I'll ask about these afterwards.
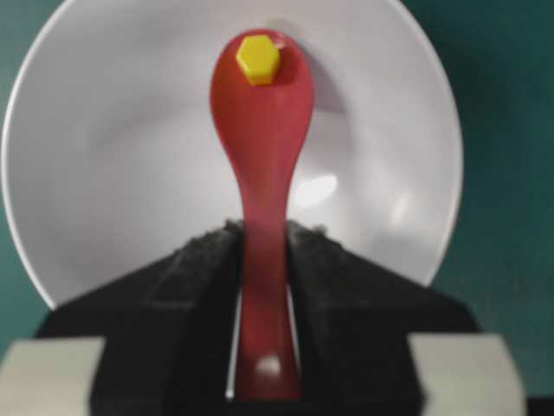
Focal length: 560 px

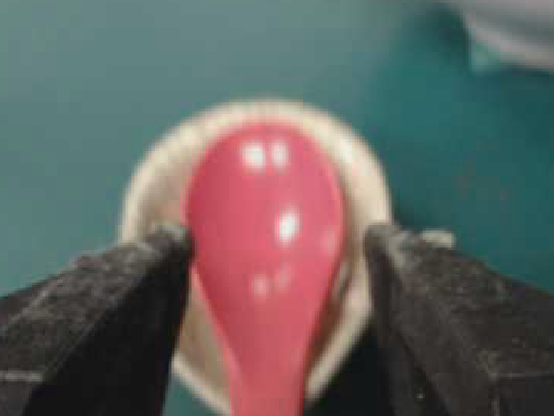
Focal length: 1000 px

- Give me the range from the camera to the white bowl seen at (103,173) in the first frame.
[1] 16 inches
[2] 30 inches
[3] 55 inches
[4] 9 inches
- 4
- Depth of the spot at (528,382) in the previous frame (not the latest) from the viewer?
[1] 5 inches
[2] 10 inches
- 2
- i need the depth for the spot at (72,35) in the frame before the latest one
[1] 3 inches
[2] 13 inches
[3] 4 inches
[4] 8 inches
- 4
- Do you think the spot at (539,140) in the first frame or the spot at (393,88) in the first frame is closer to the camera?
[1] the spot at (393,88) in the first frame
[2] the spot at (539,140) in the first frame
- 1
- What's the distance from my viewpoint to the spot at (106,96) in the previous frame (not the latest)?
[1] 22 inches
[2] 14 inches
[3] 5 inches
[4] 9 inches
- 4
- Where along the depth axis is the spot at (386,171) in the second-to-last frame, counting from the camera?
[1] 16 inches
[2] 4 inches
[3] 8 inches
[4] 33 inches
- 3
